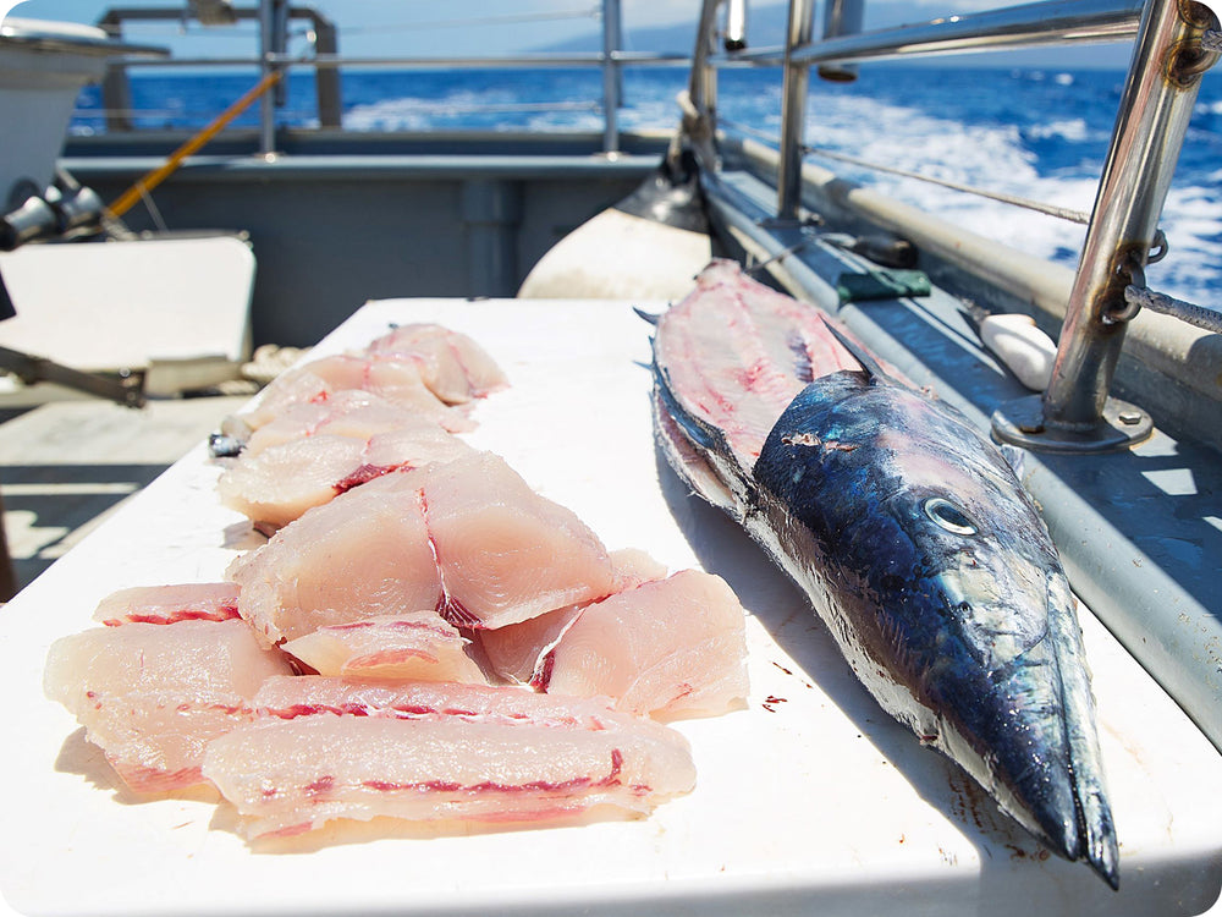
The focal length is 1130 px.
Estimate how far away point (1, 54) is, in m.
1.11
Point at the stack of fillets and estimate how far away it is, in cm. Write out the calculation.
Location: (402, 624)
Opposite edges: (55, 643), (744, 643)
Apparent span = 744 - 55 = 689 px
Physical span: about 31.6 cm
Distance from the camera = focal length * physical span / apparent span = 1130 * 31.6 / 689 = 51.8 cm
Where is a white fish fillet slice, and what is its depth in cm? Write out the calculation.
Location: (439, 754)
Opposite edges: (208, 754), (688, 758)
Apparent span = sqrt((688 - 208)^2 + (758 - 754)^2) = 480 px
Physical span: about 19.4 cm
Distance from the camera = focal length * physical span / apparent span = 1130 * 19.4 / 480 = 45.7 cm
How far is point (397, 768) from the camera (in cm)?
45.2
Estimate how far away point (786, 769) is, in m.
0.48
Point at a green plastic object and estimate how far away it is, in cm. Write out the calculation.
Location: (881, 285)
Opposite edges: (836, 286), (928, 283)
Apparent span = sqrt((928 - 836)^2 + (286 - 283)^2) = 92 px
Physical span: about 8.4 cm
Distance from the camera = focal length * physical span / apparent span = 1130 * 8.4 / 92 = 103.2 cm
